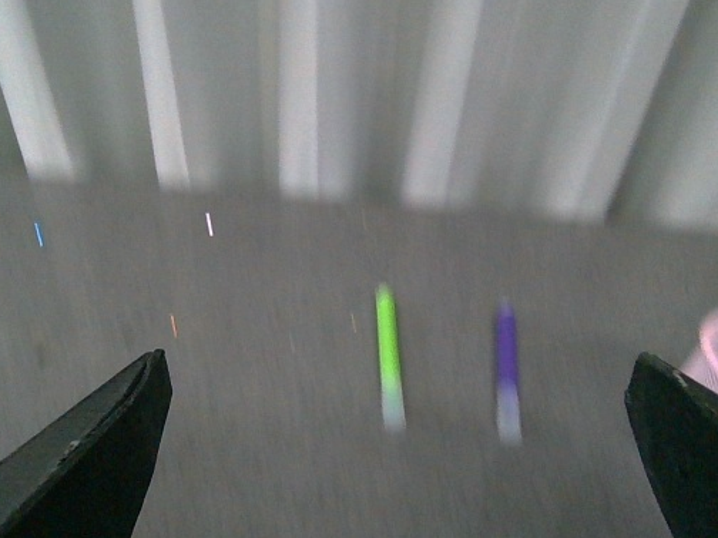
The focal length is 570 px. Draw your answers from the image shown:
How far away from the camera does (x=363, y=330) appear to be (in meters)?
0.49

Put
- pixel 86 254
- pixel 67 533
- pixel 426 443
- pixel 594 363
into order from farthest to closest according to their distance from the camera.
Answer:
pixel 86 254
pixel 594 363
pixel 426 443
pixel 67 533

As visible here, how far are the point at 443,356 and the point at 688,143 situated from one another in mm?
397

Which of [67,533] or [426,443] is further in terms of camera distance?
[426,443]

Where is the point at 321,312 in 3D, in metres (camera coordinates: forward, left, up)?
(0.503, 0.034, -0.038)

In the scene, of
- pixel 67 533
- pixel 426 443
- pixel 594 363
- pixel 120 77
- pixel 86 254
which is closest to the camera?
pixel 67 533

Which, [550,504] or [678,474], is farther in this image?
[550,504]

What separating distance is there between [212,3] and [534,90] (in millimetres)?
355

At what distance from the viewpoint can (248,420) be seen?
40.5cm

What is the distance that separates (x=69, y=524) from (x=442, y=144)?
58.1 centimetres

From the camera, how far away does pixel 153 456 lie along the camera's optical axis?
0.09 meters

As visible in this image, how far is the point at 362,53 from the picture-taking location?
0.58m

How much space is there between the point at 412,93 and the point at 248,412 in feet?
1.24

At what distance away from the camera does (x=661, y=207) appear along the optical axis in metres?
0.68

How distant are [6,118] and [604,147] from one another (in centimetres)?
66.8

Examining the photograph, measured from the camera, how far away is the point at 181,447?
38.2 centimetres

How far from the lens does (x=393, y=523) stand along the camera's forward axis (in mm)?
352

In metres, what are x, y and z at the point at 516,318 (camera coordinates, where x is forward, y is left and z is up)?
(0.520, -0.142, -0.044)

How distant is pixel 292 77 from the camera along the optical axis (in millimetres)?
573

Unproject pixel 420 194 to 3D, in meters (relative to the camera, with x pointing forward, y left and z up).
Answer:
(0.656, -0.071, 0.086)

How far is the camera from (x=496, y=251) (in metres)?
0.61

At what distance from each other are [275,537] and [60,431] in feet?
0.97
